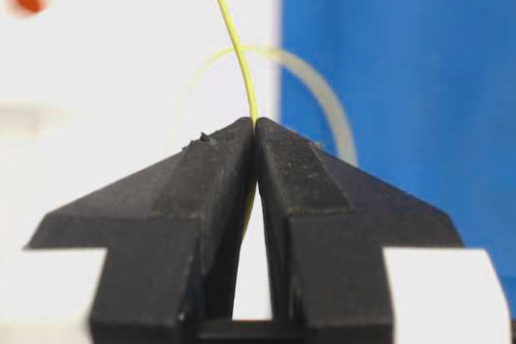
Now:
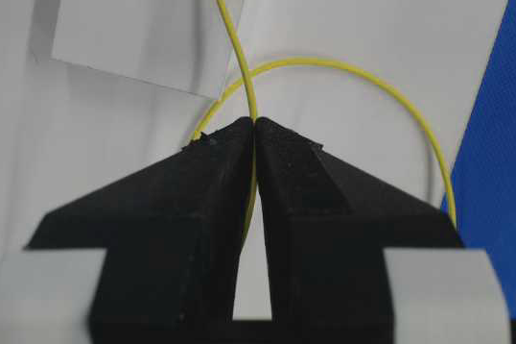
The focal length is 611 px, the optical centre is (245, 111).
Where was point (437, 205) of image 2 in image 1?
hidden
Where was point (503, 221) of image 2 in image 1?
hidden
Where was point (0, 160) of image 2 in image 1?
out of view
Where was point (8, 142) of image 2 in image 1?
out of view
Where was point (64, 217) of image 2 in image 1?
on the gripper
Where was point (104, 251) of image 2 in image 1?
on the gripper
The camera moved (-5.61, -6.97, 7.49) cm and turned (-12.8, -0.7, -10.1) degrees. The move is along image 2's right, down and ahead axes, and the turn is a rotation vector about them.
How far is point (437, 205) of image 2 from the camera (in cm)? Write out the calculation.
In image 1: hidden, so can't triangulate
Depth ~ 23.1 cm
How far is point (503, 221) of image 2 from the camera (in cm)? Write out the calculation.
In image 1: hidden, so can't triangulate
Depth ~ 24.2 cm
